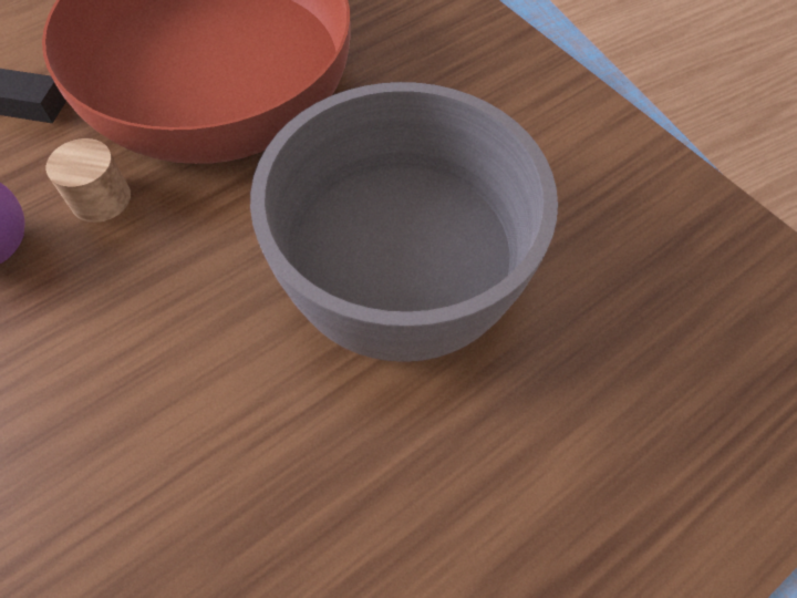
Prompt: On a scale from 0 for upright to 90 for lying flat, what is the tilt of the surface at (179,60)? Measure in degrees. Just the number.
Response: 90

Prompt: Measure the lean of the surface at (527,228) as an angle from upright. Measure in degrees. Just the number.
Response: 9

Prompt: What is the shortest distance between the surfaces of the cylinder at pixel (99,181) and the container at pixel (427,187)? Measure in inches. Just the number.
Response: 2.7

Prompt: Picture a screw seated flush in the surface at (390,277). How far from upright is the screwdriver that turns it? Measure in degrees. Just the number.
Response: 0

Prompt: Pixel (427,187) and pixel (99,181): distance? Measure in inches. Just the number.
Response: 5.2

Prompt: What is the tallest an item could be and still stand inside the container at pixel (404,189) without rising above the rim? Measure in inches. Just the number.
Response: 1.5

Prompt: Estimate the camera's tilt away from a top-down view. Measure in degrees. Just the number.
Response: 30

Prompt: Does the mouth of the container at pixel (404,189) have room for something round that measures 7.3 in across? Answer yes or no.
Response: no

